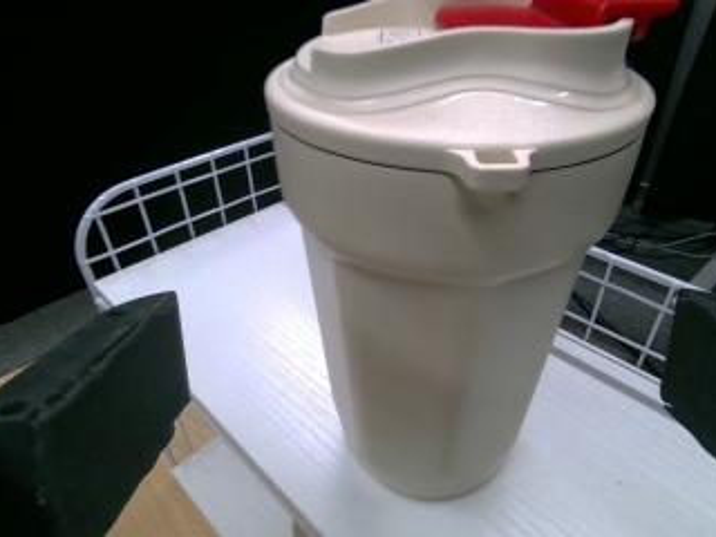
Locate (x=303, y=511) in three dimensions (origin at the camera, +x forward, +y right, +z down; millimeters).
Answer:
(180, -20, 89)

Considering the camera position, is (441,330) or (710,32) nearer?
(441,330)

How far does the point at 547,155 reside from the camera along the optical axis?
3.19 inches

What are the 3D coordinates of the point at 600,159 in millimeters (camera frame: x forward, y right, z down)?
(86, 44, -20)

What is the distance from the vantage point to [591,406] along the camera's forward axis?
21.2 centimetres

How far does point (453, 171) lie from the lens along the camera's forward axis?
0.082m

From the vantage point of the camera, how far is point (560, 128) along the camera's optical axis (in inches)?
3.27

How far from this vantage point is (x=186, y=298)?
277mm

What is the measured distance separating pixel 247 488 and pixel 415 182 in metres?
0.359

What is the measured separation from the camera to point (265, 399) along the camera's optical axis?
22.1 centimetres

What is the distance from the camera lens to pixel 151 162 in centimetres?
138.6

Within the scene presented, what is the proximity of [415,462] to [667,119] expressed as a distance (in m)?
2.004

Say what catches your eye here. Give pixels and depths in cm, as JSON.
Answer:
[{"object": "tumbler", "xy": [444, 325], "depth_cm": 11.1}, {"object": "shelf board", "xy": [242, 336], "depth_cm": 25.3}]

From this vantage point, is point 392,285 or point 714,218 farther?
point 714,218

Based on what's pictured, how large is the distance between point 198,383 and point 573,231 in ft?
0.621

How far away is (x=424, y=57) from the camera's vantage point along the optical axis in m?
0.090

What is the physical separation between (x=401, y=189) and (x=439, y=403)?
0.069 meters

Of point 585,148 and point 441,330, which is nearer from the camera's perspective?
point 585,148
